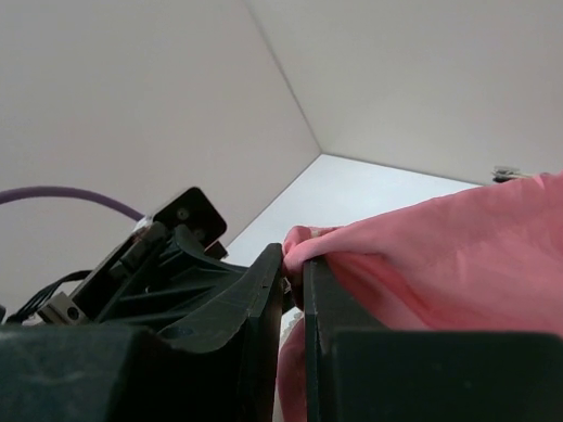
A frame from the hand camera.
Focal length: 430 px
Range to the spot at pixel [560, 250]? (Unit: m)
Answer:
0.175 meters
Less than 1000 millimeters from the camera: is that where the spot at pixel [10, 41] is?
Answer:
yes
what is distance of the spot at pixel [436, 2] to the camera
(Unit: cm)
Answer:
48.9 centimeters
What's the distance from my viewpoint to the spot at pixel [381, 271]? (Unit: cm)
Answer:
15.4 centimeters
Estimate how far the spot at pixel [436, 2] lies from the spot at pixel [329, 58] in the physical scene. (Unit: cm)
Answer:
23.5 centimeters
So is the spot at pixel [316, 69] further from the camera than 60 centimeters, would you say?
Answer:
yes
